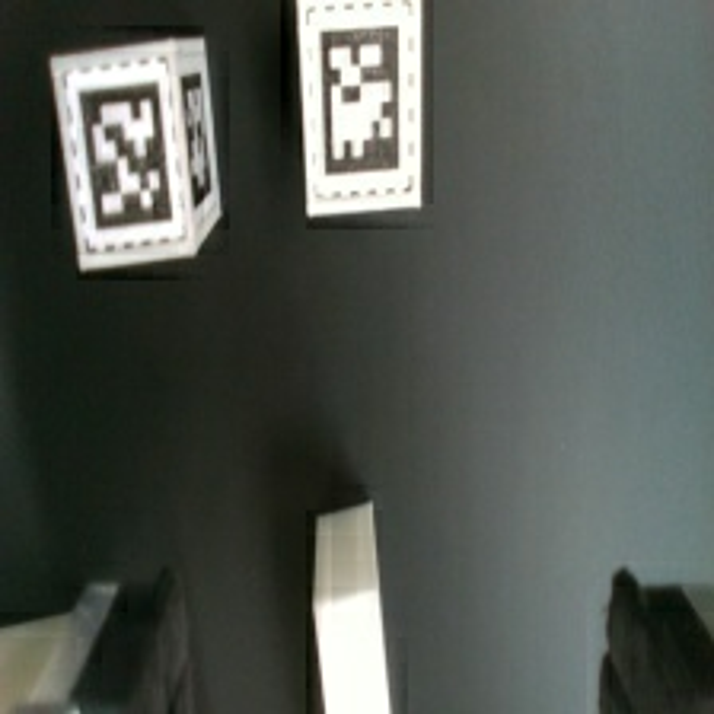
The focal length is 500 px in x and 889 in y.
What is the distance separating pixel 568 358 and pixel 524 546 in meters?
0.044

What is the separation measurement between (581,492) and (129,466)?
0.164m

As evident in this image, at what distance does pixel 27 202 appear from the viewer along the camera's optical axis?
6.29 inches

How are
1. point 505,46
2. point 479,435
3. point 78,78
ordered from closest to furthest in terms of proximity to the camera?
point 78,78 < point 505,46 < point 479,435

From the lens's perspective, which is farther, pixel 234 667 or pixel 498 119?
pixel 234 667

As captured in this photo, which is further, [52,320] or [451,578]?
[451,578]

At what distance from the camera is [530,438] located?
183 millimetres

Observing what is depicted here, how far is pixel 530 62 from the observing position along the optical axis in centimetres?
15.9

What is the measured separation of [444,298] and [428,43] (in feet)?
0.153

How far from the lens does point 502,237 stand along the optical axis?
169 millimetres

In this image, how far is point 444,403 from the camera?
0.179 meters

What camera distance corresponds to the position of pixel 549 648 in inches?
7.90

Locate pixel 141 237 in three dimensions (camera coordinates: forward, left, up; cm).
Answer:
(13.4, 5.8, 1.7)

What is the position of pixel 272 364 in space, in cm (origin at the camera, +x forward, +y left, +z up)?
(17.3, 3.1, -0.3)

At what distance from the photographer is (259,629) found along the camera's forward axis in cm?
19.3

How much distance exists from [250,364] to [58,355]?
0.063 meters

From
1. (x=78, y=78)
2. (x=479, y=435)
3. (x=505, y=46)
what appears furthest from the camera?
(x=479, y=435)

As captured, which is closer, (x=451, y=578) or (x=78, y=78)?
(x=78, y=78)

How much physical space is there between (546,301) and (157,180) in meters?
0.125

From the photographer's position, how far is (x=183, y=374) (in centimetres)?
17.3

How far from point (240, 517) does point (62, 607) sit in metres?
0.070

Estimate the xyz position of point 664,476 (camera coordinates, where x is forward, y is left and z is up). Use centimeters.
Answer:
(18.8, -11.3, -2.6)

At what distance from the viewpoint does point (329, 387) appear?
17.6 cm
